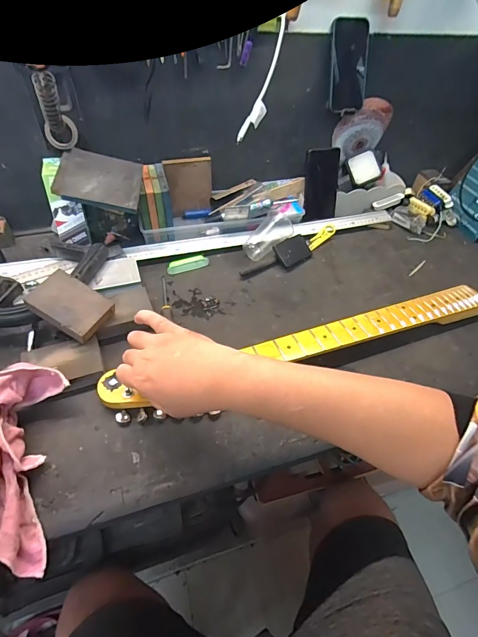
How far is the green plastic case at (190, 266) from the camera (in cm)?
67.3
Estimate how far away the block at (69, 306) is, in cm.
50.7
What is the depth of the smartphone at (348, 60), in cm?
65.3
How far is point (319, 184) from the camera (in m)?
0.74
